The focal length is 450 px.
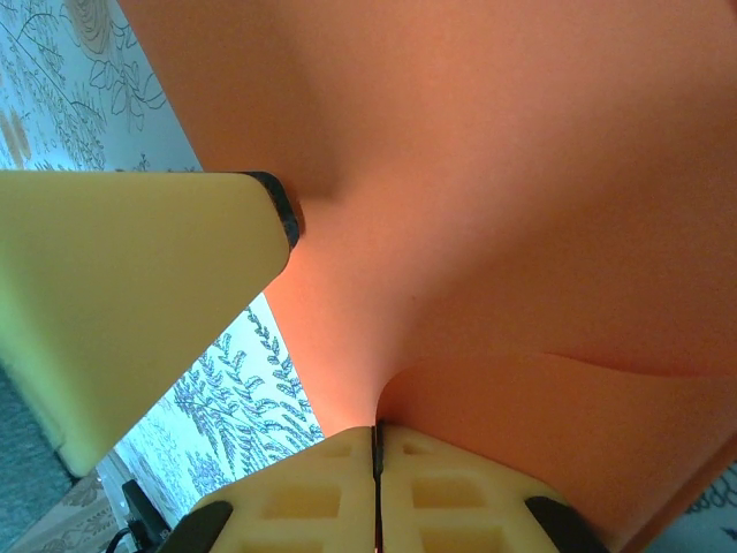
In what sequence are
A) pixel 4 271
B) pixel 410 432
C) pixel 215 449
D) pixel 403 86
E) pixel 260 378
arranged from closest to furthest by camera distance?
1. pixel 4 271
2. pixel 403 86
3. pixel 410 432
4. pixel 260 378
5. pixel 215 449

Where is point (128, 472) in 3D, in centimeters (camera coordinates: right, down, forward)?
(-22.0, 17.8, 40.2)

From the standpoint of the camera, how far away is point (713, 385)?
0.047m

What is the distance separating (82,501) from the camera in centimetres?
58.2

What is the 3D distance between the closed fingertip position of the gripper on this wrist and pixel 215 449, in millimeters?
117

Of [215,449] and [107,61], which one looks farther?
[215,449]

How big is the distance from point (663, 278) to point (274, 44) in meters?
0.070

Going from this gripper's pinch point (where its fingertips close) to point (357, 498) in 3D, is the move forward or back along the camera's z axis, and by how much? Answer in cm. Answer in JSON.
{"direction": "back", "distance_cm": 3.0}

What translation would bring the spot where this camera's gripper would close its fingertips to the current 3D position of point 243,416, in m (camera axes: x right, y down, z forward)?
(-0.044, 0.011, 0.056)

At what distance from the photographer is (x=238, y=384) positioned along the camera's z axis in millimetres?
143

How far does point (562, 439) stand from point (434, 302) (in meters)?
0.027

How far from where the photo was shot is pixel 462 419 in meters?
0.075

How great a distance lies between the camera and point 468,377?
0.072 meters

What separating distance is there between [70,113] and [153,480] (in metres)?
0.256

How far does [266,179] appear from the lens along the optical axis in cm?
8.8

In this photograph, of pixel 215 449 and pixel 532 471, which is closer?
pixel 532 471

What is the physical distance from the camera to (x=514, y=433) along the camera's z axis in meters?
0.068

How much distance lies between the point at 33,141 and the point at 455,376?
10.76 inches

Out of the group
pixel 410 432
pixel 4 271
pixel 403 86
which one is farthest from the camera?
pixel 410 432

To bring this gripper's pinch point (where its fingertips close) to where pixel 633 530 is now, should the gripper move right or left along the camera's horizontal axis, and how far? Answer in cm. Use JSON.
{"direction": "right", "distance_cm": 3.3}

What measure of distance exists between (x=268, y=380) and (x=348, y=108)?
0.270 ft

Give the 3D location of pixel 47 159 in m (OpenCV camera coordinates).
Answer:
(-0.170, -0.061, 0.233)

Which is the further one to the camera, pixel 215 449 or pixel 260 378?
pixel 215 449

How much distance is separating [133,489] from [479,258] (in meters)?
0.420

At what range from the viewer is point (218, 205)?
60 mm

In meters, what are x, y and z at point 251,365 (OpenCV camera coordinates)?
(-0.035, 0.026, 0.131)

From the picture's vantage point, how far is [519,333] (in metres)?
0.063
